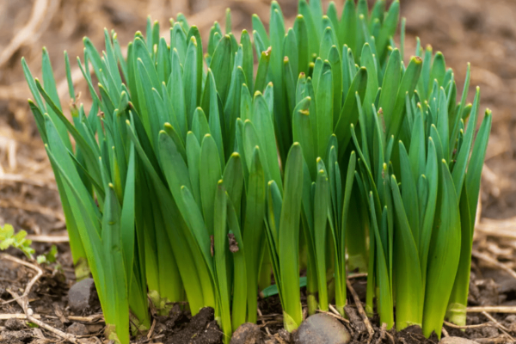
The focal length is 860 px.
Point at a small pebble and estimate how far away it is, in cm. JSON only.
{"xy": [82, 296], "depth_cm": 52.3}
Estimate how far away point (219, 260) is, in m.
0.46
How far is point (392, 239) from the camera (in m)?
0.48
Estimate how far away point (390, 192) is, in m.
0.47
